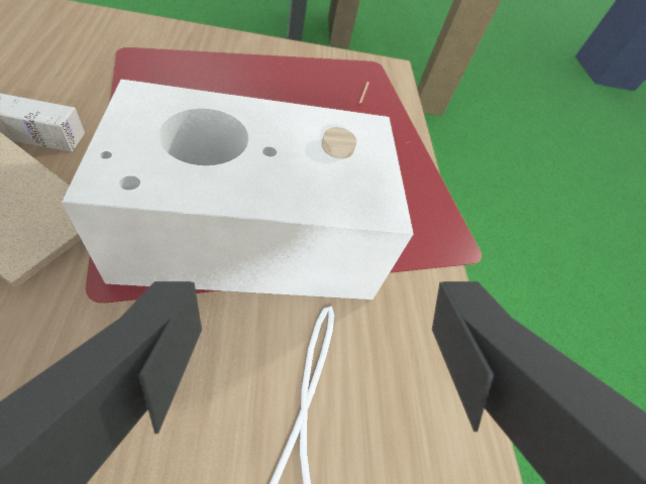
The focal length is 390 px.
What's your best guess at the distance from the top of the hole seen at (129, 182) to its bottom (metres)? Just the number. 0.007
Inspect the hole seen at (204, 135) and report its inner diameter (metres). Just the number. 0.050
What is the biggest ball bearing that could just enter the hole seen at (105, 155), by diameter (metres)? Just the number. 0.006
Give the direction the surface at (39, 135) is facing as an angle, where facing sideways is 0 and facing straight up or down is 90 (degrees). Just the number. 0
